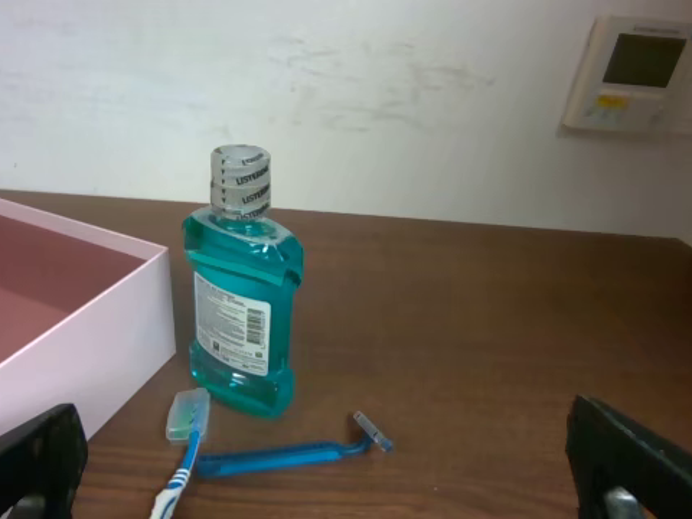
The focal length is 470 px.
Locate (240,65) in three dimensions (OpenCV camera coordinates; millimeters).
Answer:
(-124, -225, 532)

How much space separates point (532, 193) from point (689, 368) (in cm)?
28.9

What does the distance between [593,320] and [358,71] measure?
1.215 ft

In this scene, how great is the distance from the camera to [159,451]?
27.7 centimetres

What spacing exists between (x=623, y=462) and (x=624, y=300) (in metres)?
0.517

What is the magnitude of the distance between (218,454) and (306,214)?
15.27 inches

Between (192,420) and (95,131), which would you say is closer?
(192,420)

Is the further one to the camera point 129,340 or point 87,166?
point 87,166

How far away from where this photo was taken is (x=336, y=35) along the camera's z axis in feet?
1.730

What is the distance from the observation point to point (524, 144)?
0.615 meters

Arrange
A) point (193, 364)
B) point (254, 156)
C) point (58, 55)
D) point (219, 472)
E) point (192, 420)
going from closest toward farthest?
point (254, 156), point (219, 472), point (192, 420), point (193, 364), point (58, 55)

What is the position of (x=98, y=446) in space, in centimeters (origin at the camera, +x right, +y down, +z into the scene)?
(-15.2, 11.5, 27.4)

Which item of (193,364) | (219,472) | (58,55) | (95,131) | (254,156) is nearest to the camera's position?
(254,156)

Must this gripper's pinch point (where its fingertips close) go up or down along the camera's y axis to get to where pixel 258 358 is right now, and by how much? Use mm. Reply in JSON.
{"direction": "down", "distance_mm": 26}

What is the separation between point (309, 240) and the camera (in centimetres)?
55.6

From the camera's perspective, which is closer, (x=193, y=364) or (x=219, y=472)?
(x=219, y=472)

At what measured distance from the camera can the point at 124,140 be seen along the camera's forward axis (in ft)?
1.838

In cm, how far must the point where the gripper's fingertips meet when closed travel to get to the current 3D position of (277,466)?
20.6

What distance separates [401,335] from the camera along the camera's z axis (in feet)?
1.366

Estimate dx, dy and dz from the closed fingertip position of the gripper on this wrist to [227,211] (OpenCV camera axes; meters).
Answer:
(-0.056, -0.060, 0.150)

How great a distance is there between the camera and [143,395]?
12.35 inches

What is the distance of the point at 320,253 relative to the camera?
530 mm

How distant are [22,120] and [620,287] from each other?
2.404 feet

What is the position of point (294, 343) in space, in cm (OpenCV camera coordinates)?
(-4.3, 7.0, 38.5)

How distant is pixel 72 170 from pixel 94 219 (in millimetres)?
96

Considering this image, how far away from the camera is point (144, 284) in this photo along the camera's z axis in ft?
0.967

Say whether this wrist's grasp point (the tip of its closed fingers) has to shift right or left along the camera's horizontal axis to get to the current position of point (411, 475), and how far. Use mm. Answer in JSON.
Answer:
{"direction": "right", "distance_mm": 48}
